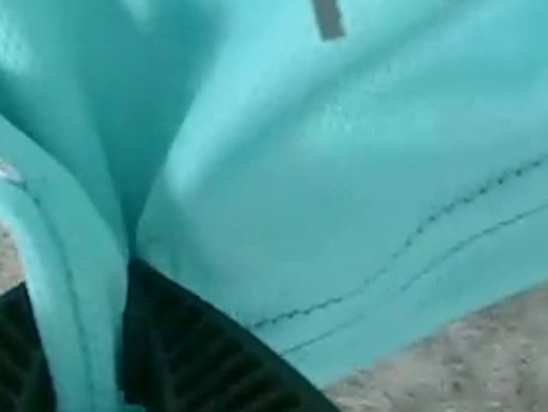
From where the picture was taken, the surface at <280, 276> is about six inches away.
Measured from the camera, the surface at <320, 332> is six inches away.
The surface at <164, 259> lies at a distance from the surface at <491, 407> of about three inches.
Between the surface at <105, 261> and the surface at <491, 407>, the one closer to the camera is the surface at <105, 261>.
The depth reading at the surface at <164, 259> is six inches.
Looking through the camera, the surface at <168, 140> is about five inches away.
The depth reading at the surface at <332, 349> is six inches.
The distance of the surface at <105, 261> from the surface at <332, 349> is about two inches.
